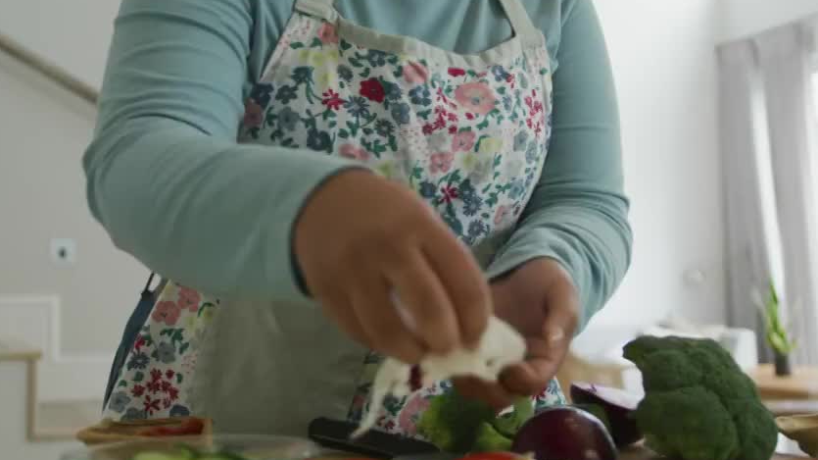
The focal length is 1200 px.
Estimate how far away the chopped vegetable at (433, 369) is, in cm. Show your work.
Edge pixels: (363, 413), (526, 344)
Physical size ≈ 10.3 cm
Size in pixels = √((526 − 363)² + (413 − 344)²) = 177 px
Depth = focal length × physical size ÷ size in pixels = 1200 × 10.3 ÷ 177 = 69.8 cm
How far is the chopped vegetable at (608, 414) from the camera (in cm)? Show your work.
Edge pixels: (573, 385), (634, 443)
Physical size ≈ 7.6 cm
Size in pixels = √((634 − 573)² + (443 − 385)²) = 84 px
Depth = focal length × physical size ÷ size in pixels = 1200 × 7.6 ÷ 84 = 108.6 cm
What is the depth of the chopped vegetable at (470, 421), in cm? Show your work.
Edge pixels: (423, 414), (522, 426)
Physical size ≈ 8.4 cm
Size in pixels = √((522 − 423)² + (426 − 414)²) = 100 px
Depth = focal length × physical size ÷ size in pixels = 1200 × 8.4 ÷ 100 = 100.8 cm
